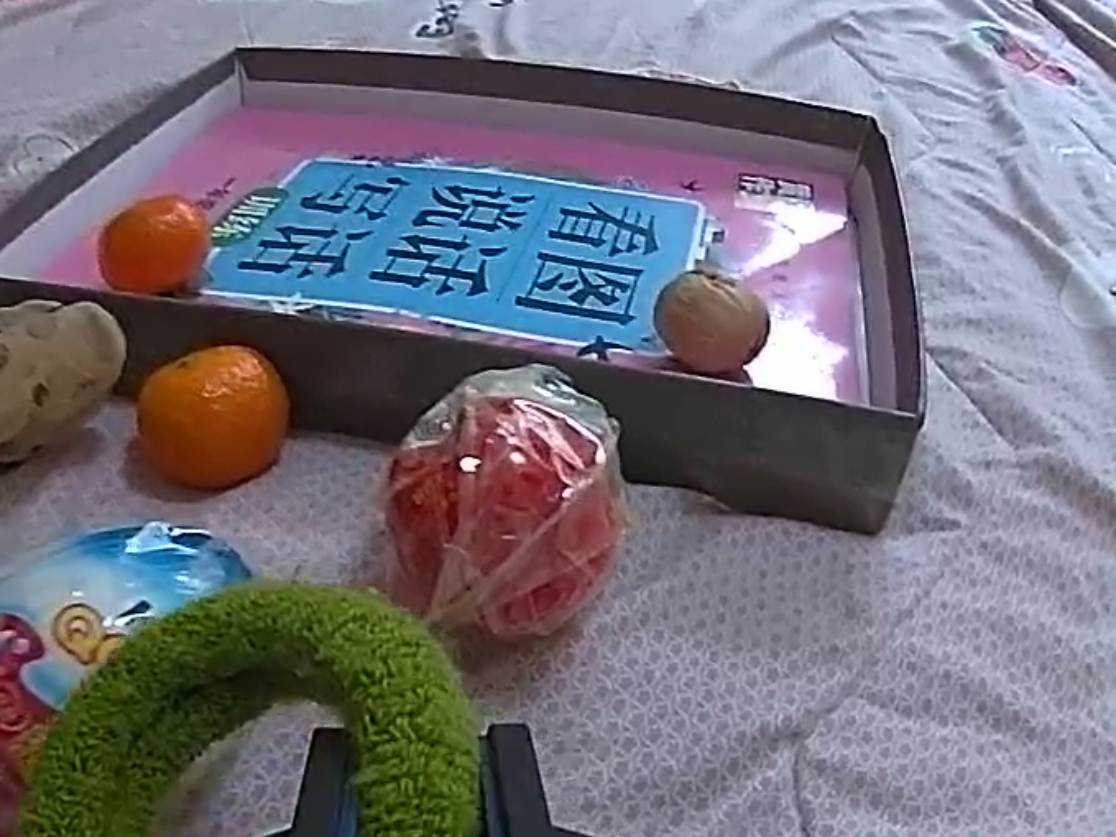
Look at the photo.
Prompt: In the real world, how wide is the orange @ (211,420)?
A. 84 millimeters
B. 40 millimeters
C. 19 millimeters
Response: B

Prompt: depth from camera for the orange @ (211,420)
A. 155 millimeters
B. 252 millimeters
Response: B

